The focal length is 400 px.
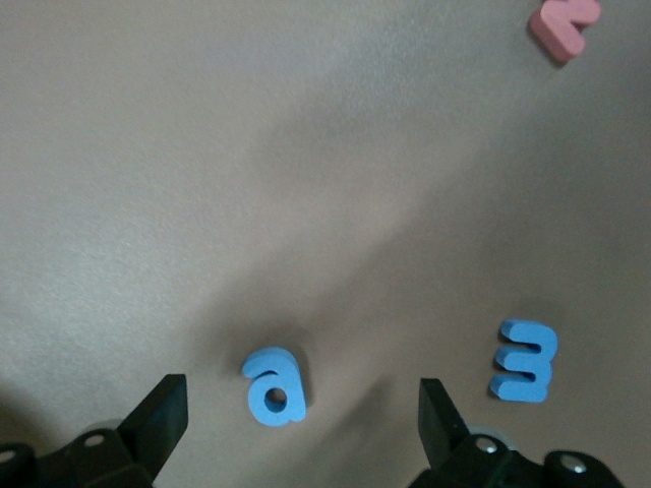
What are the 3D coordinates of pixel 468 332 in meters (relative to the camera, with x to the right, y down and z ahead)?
(0.064, 0.039, 0.180)

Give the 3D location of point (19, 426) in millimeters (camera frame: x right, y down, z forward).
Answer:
(-133, 77, 169)

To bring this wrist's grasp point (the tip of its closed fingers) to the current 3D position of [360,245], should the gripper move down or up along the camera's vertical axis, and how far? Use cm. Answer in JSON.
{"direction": "up", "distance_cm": 6.3}

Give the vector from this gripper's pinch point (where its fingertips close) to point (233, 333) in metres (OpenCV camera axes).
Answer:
(-0.031, -0.025, 0.008)

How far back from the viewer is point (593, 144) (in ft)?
0.574

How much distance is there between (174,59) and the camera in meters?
0.157

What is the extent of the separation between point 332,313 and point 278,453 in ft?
0.230

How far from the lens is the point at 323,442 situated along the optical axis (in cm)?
18.1

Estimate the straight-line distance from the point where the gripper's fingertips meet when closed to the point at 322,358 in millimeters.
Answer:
19

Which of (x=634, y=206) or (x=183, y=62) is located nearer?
(x=183, y=62)

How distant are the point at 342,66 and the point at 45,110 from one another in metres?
0.120

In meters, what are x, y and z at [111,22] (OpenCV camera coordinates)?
(-0.085, -0.089, 0.154)

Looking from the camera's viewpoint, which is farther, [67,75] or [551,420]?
[551,420]

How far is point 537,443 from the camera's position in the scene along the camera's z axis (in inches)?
7.46

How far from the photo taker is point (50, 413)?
16.9 cm

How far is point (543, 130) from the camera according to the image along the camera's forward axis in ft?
0.566

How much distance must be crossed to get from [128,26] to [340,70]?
0.085 meters

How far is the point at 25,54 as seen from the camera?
0.501 ft

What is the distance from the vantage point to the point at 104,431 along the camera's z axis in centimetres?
10.8

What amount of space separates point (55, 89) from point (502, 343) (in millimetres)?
219

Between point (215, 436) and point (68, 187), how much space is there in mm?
124

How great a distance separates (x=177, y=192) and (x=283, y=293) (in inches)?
2.41

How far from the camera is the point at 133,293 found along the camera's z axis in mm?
166

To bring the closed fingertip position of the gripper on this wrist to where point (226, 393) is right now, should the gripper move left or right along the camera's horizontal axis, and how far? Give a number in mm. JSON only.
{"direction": "left", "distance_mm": 35}
